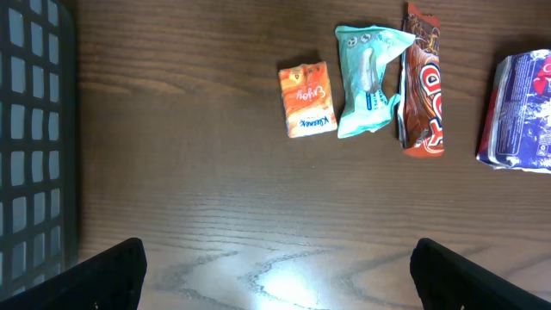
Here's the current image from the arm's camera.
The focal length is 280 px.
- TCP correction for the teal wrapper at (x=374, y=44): right by 98 mm; up by 49 mm
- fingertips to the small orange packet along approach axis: 230 mm
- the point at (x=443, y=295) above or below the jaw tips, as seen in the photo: below
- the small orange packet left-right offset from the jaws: right by 27 mm
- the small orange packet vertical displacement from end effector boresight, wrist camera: up by 15 mm
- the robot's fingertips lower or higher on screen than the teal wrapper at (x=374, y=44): lower
